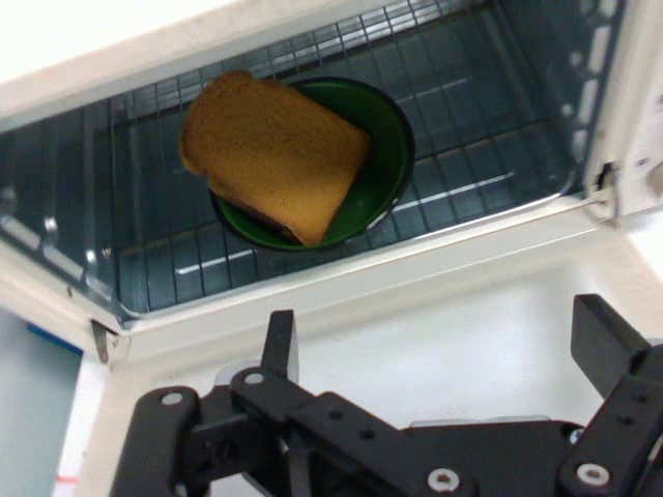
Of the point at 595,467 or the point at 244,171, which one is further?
the point at 244,171

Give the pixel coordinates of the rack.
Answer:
(487,134)

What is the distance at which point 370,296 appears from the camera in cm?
50.6

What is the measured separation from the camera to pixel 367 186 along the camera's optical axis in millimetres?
525

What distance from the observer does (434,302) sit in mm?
493

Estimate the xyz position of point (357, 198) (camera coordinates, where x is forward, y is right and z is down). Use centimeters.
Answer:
(52.3, 2.2, -4.2)

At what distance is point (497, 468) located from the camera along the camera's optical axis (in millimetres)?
105

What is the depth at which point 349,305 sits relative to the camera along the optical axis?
0.51 meters

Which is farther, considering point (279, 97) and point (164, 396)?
point (279, 97)

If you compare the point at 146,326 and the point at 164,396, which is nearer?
the point at 164,396

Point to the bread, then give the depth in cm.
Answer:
[270,150], 49.8 cm

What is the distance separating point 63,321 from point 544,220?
378 millimetres

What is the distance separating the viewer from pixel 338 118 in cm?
51.6

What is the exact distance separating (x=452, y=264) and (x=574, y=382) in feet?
0.41

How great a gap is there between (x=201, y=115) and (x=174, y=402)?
0.39 m

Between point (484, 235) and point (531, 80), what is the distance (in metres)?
0.15

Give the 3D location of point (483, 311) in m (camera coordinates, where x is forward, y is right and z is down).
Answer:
(0.481, 0.116, 0.049)

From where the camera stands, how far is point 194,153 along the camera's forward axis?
1.585ft

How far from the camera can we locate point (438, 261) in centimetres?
50.1
